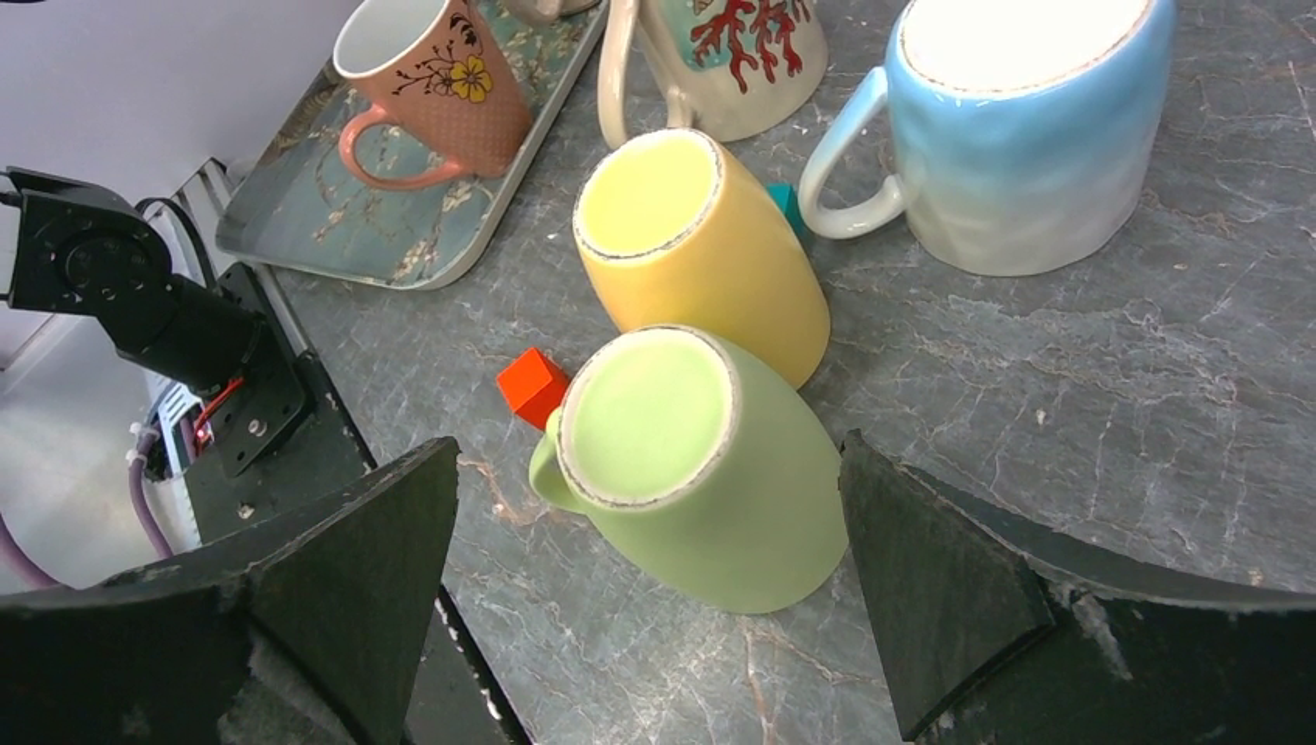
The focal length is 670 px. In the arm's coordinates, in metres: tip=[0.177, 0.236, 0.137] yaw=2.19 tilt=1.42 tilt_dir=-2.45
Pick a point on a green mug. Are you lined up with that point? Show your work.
Green mug: pixel (688, 453)
Spot straight below the gripper: (693, 489)
Offset right in the image ≈ -0.001 m
Offset up in the image ≈ 0.009 m
Image right, in the arm's axes = (cos(yaw), sin(yaw)) = (cos(2.19), sin(2.19)) = (-0.580, 0.814)
Image up, in the arm's axes = (-sin(yaw), cos(yaw)) = (-0.814, -0.580)
Move = offset right × image right + offset up × image up = -0.001 × (-0.580, 0.814) + 0.009 × (-0.814, -0.580) = (-0.007, -0.006) m
Goal = tip + move = (0.177, 0.236) + (-0.007, -0.006) = (0.170, 0.230) m
Distance to move = √((-0.007)² + (-0.006)²) = 0.009 m
Lined up (within 0.02 m)? 0.009 < 0.02, so yes
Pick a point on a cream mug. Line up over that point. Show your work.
Cream mug: pixel (733, 50)
Spot straight below the gripper: (693, 489)
Offset right in the image ≈ 0.010 m
Offset up in the image ≈ 0.231 m
Image right, in the arm's axes = (cos(yaw), sin(yaw)) = (cos(2.19), sin(2.19)) = (-0.580, 0.814)
Image up, in the arm's axes = (-sin(yaw), cos(yaw)) = (-0.814, -0.580)
Move = offset right × image right + offset up × image up = 0.010 × (-0.580, 0.814) + 0.231 × (-0.814, -0.580) = (-0.194, -0.126) m
Goal = tip + move = (0.177, 0.236) + (-0.194, -0.126) = (-0.017, 0.110) m
Distance to move = √((-0.194)² + (-0.126)²) = 0.231 m
Lined up to begin with (within 0.02 m)? 0.231 ≥ 0.02, so no
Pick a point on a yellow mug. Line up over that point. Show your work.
Yellow mug: pixel (692, 255)
Spot straight below the gripper: (693, 489)
Offset right in the image ≈ 0.000 m
Offset up in the image ≈ 0.078 m
Image right, in the arm's axes = (cos(yaw), sin(yaw)) = (cos(2.19), sin(2.19)) = (-0.580, 0.814)
Image up, in the arm's axes = (-sin(yaw), cos(yaw)) = (-0.814, -0.580)
Move = offset right × image right + offset up × image up = 0.000 × (-0.580, 0.814) + 0.078 × (-0.814, -0.580) = (-0.063, -0.045) m
Goal = tip + move = (0.177, 0.236) + (-0.063, -0.045) = (0.114, 0.191) m
Distance to move = √((-0.063)² + (-0.045)²) = 0.077 m
Lined up to begin with (within 0.02 m)? 0.077 ≥ 0.02, so no
